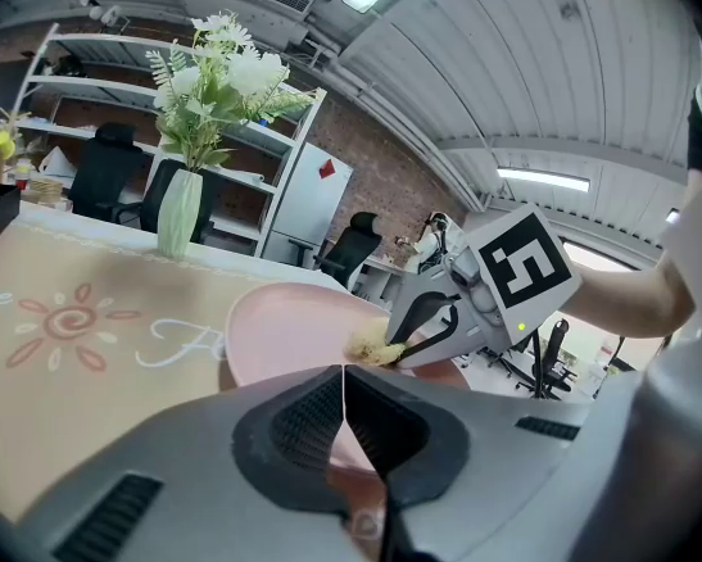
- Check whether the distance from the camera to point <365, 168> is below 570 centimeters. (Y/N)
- Y
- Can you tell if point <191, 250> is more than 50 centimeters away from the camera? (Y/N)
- N
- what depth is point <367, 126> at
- 215.5 centimeters
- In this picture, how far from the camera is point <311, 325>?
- 23.0 centimeters
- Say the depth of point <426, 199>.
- 316.9 centimeters
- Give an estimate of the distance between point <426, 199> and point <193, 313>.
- 367.6 centimeters
